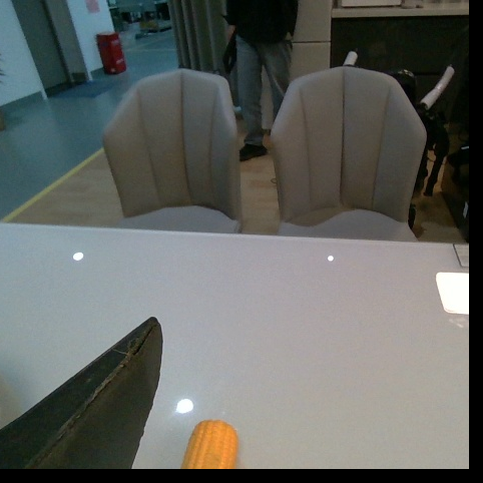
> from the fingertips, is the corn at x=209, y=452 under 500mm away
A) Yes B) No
A) Yes
